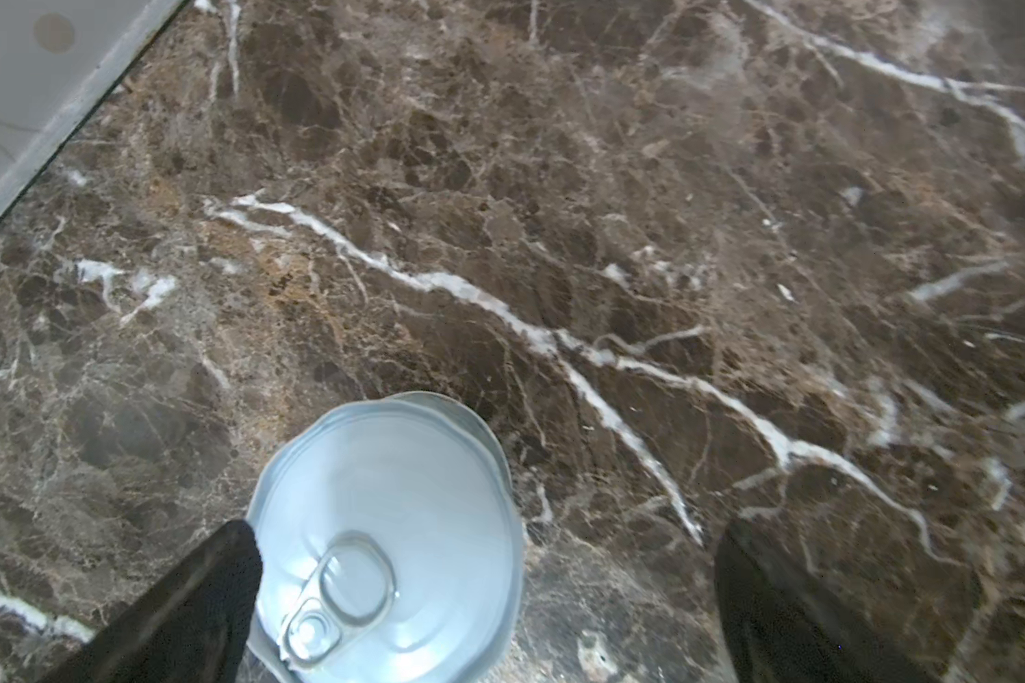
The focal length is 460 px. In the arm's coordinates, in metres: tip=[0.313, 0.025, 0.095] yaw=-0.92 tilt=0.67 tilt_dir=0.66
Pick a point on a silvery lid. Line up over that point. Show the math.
Silvery lid: at (386, 523)
Spot straight below the gripper: (479, 518)
Error right in the image ≈ -0.024 m
Error up in the image ≈ -0.002 m
Image right, in the arm's axes = (cos(yaw), sin(yaw)) = (cos(-0.92), sin(-0.92)) = (0.606, -0.796)
Image up, in the arm's axes = (-sin(yaw), cos(yaw)) = (0.796, 0.606)
Move = error right × image right + error up × image up = -0.024 × (0.606, -0.796) + (-0.002) × (0.796, 0.606) = (-0.016, 0.018) m
Target = tip + move = (0.313, 0.025) + (-0.016, 0.018) = (0.297, 0.043) m
Distance to move = √((-0.016)² + 0.018²) = 0.024 m
Lined up before moving (within 0.02 m)? 0.024 ≥ 0.02, so no
